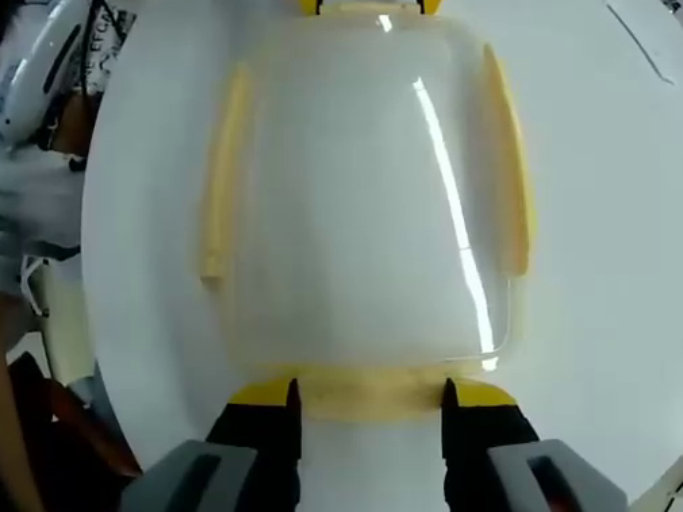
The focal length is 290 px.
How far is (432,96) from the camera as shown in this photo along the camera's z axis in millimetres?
128

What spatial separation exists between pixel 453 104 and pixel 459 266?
0.282ft

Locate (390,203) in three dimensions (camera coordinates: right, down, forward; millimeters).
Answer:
(22, -24, 126)

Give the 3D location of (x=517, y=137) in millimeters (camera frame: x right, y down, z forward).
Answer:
(92, -65, 121)

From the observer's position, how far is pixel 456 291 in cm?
11.9

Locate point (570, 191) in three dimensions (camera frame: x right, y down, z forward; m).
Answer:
(0.123, -0.037, 0.116)

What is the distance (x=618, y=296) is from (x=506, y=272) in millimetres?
88

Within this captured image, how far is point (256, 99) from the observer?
5.48 inches

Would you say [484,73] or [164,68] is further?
[164,68]

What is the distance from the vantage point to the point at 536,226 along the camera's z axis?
11.7 centimetres

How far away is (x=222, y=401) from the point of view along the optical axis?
0.127 m

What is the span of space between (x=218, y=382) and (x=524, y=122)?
0.217 metres

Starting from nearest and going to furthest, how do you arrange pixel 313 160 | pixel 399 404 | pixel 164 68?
pixel 399 404 → pixel 313 160 → pixel 164 68

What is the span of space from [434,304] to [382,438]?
0.232 ft

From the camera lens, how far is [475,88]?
0.126 metres

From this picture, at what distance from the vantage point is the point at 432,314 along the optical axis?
0.119m

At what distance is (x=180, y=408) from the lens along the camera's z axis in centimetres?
13.0

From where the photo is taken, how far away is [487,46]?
0.128 m

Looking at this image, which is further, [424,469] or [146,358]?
[146,358]

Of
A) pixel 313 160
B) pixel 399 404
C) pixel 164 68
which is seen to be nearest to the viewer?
pixel 399 404

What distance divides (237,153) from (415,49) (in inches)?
4.66

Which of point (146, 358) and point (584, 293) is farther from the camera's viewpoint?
point (146, 358)

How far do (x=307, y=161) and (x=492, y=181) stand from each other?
9.0 centimetres
